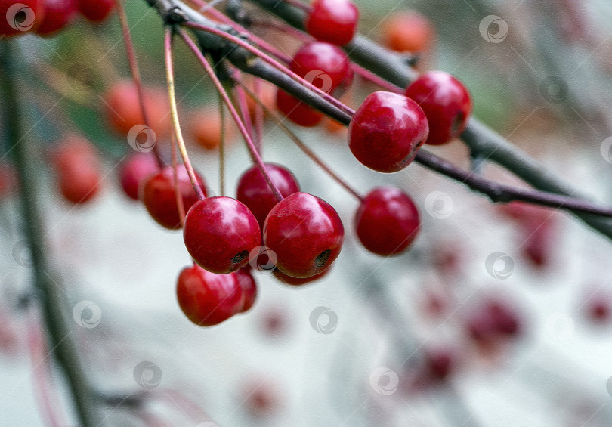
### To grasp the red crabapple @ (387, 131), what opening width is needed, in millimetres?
12 mm

